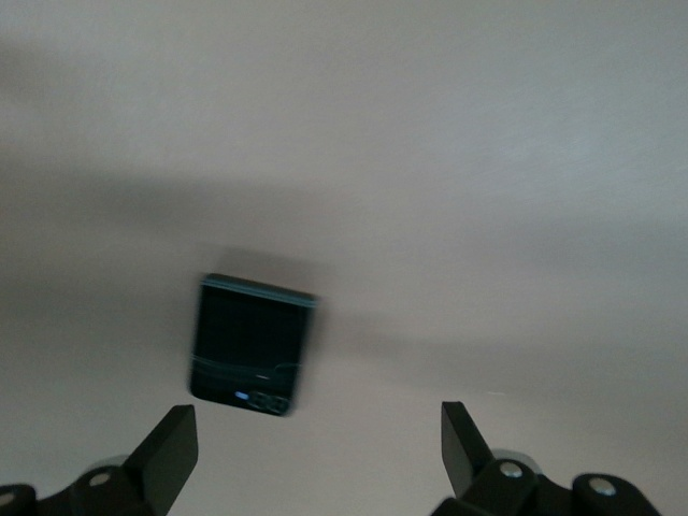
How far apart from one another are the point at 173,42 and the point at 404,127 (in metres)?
0.143

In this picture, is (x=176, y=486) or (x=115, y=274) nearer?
(x=176, y=486)

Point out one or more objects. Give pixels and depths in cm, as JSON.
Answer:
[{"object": "phone", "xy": [253, 344], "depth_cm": 26.3}]

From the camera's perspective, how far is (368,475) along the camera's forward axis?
0.294m

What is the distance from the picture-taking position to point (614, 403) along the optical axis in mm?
274

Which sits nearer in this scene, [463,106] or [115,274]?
[463,106]

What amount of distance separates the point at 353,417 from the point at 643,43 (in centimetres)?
28.6

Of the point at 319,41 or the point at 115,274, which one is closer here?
the point at 319,41

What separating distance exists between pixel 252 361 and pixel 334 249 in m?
0.089

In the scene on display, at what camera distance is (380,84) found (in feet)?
0.790

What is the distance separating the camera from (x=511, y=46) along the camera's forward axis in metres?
0.234

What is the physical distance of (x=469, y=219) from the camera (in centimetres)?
25.4

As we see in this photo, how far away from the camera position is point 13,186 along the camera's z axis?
0.853 ft

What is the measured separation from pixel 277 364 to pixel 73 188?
0.557 feet

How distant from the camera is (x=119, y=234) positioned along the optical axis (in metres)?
0.264

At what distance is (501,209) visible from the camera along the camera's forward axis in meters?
0.252

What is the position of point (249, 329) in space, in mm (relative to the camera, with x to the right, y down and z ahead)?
(-61, 44, 261)

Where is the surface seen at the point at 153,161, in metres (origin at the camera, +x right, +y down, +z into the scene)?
(-0.119, -0.060, 0.254)
